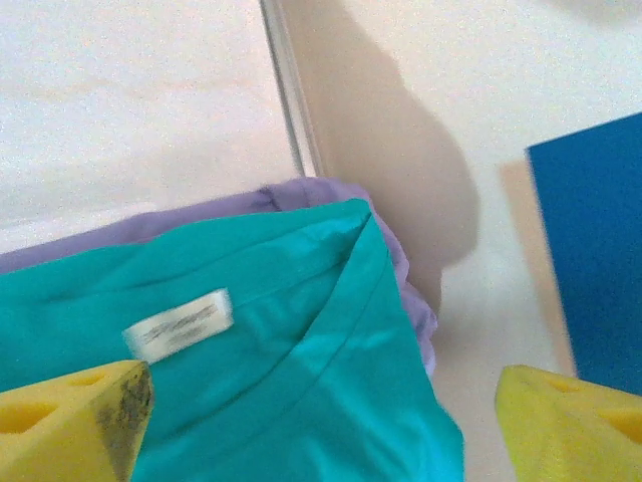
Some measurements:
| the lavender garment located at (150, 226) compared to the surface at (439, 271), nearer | the lavender garment located at (150, 226) |
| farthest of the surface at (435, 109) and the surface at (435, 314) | the surface at (435, 314) |
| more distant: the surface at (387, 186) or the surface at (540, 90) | the surface at (387, 186) |
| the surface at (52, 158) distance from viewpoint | 0.194 m |
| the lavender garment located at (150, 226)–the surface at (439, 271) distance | 0.163 m |
